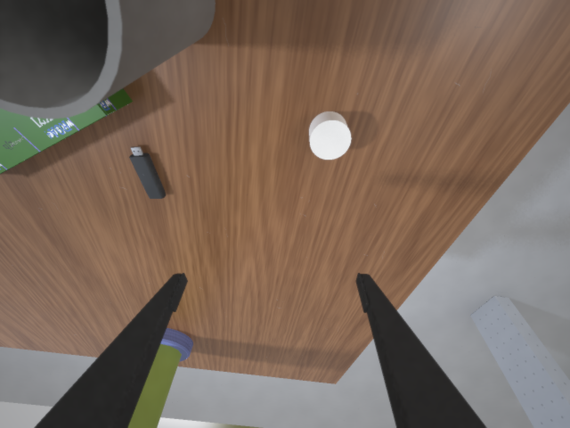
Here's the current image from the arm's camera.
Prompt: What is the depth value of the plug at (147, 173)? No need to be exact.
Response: about 0.21 meters

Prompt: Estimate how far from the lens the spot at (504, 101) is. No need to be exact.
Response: about 0.17 meters

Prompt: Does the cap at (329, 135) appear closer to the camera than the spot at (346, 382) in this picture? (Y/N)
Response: Y

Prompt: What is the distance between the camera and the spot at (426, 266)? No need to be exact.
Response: about 0.27 meters

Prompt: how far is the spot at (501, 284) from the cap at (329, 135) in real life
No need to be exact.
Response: about 1.57 meters

